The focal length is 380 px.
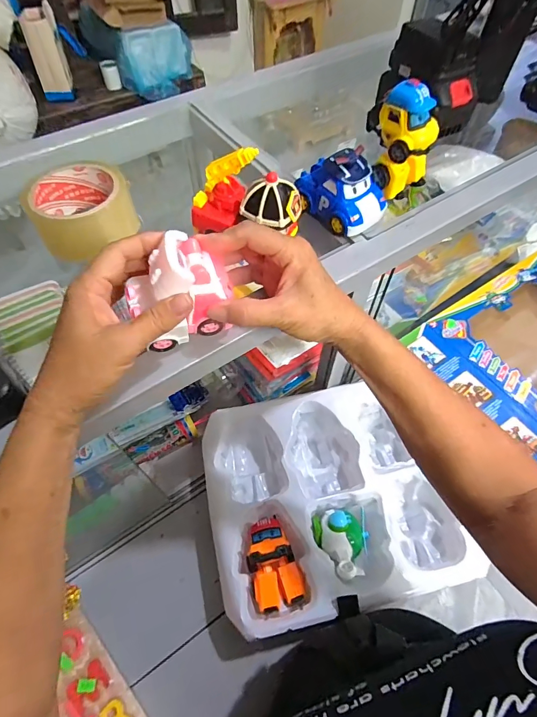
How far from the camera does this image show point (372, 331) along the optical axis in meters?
0.309

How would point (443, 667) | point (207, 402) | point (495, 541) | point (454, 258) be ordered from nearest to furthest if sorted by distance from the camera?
point (443, 667), point (495, 541), point (207, 402), point (454, 258)

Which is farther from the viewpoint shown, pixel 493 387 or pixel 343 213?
pixel 493 387

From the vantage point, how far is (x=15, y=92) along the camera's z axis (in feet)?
4.545

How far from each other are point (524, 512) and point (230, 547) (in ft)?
1.147

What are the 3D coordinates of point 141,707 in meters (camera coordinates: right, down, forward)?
(-0.156, 0.428, 0.468)

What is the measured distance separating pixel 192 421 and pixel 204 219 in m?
0.372

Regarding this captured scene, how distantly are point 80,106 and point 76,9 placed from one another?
0.520 metres

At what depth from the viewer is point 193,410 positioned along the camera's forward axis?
25.50 inches

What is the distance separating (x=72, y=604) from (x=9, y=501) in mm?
389

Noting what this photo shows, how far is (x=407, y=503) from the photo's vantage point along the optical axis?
58.7 cm

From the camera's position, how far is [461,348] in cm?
64.4

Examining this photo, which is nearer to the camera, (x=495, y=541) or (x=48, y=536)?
(x=48, y=536)

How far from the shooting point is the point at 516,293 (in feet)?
2.761

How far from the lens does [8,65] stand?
1.349m

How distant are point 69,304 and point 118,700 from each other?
1.671ft

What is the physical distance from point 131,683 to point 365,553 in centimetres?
33.8

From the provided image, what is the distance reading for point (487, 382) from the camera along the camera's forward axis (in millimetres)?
604

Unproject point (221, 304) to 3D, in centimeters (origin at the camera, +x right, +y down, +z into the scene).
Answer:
(-3.5, -4.1, 28.6)

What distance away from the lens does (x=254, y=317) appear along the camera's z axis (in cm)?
28.7

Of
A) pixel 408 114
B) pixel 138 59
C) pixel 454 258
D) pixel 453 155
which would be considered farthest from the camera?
pixel 138 59

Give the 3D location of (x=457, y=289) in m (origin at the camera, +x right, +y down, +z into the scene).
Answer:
(0.369, -0.134, 0.740)

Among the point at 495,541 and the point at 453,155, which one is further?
the point at 453,155
